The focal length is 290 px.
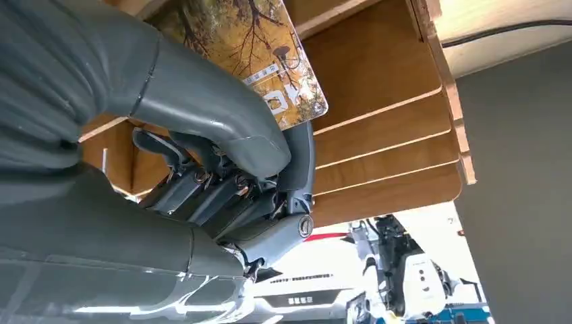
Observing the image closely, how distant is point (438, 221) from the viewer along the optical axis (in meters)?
0.87
